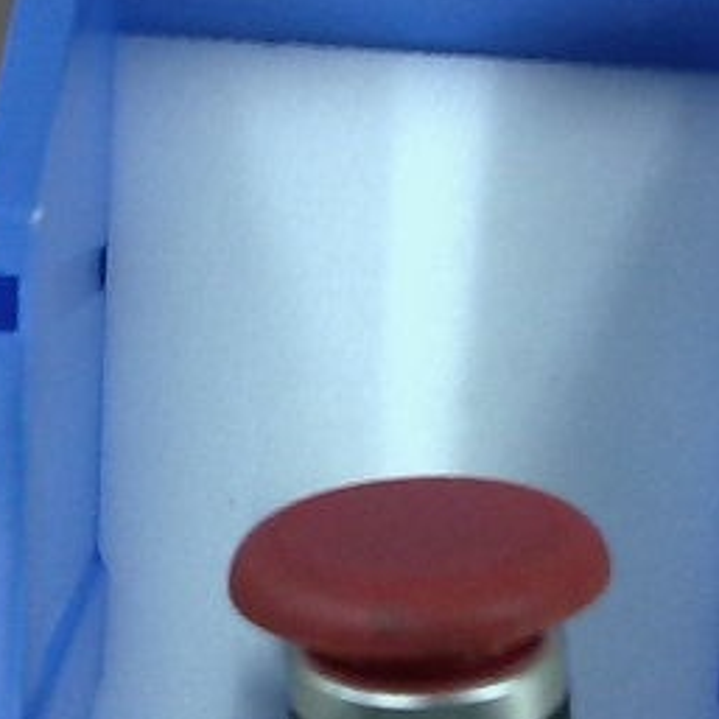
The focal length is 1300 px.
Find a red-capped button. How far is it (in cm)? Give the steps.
Location: (421, 583)
Endpoints: (234, 597), (608, 568)
Apparent span = √((608 − 234)² + (597 − 568)²) = 375 px
True span ≈ 4.3 cm
Distance from the camera = focal length × true span / apparent span = 1300 × 4.3 / 375 = 14.9 cm
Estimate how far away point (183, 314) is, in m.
0.335
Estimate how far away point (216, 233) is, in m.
0.333
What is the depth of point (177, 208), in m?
0.332
